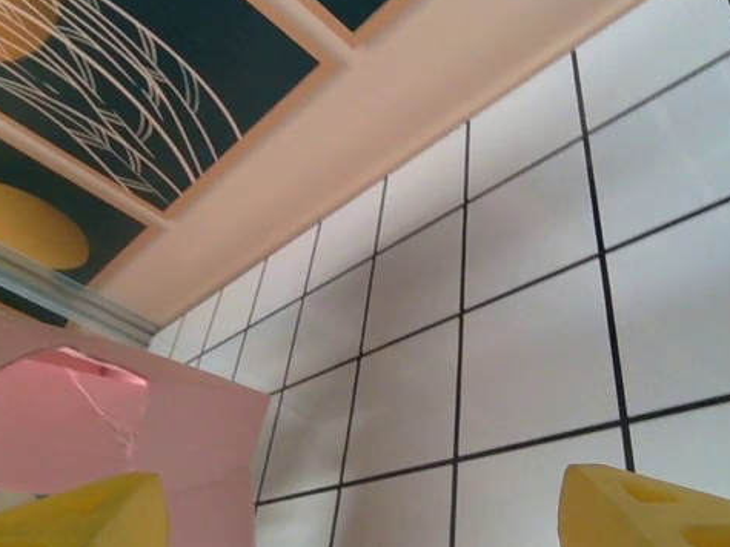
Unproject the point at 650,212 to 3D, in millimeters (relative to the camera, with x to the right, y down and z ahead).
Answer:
(153, -32, 329)

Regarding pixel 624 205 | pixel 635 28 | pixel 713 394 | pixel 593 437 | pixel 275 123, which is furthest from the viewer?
pixel 275 123

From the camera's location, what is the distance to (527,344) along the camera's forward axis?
1.135 feet

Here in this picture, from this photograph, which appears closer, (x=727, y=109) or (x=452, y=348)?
(x=727, y=109)

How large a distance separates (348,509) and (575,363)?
0.575ft

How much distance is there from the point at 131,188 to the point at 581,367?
57.4cm

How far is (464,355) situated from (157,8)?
0.393m

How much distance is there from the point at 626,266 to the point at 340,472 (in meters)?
0.227

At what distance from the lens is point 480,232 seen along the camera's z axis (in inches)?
16.96

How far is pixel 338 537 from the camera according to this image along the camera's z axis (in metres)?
0.381

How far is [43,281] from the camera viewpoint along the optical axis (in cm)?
87.1

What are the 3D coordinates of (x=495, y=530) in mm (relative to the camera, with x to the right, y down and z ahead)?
(65, 127, 300)

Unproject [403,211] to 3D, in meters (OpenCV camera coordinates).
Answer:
(0.033, -0.054, 0.528)

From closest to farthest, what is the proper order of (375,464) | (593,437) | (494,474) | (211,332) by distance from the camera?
(593,437)
(494,474)
(375,464)
(211,332)

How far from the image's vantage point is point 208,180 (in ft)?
2.224

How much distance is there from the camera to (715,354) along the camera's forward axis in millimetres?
264

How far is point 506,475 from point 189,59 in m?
0.451

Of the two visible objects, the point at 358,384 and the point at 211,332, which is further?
the point at 211,332

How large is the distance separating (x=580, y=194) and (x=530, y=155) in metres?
0.068

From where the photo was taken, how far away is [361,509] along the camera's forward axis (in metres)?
0.379

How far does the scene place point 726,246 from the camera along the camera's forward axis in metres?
0.286

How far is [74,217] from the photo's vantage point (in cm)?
76.8

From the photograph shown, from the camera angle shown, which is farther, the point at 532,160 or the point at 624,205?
the point at 532,160
